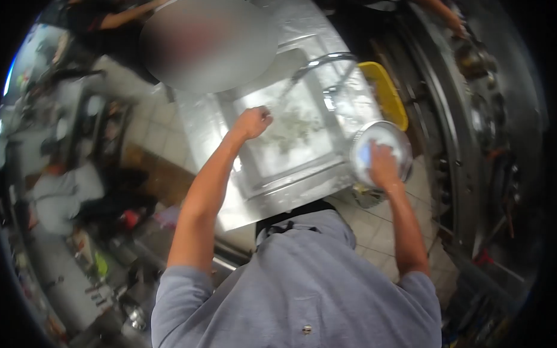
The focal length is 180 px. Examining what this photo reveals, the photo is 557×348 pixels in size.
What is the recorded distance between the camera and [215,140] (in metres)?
0.62

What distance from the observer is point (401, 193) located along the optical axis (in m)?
0.37

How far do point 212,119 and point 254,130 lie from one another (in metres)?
0.22

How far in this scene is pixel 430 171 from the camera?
1.19 m

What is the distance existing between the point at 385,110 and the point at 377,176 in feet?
2.21

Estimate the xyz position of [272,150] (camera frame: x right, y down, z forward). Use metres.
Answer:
(-0.030, -0.111, 0.860)

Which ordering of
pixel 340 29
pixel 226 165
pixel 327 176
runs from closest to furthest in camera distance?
pixel 226 165
pixel 327 176
pixel 340 29

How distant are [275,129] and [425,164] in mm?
1411

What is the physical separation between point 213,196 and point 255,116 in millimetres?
250

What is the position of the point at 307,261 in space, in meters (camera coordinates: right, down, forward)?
(0.056, 0.168, 0.321)

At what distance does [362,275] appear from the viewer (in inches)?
10.05

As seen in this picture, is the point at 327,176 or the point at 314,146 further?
the point at 314,146

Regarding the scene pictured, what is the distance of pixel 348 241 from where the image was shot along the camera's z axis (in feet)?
1.64

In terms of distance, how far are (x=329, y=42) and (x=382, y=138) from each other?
39.0 centimetres

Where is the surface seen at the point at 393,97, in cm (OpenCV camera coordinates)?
(61.6, -40.4, 77.7)

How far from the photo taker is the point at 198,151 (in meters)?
0.61

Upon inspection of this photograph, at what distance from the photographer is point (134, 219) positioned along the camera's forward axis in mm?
1333

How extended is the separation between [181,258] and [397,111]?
1078 mm

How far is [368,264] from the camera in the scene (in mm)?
293

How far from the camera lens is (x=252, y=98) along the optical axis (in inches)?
32.01

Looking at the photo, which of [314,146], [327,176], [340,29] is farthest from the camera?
[340,29]
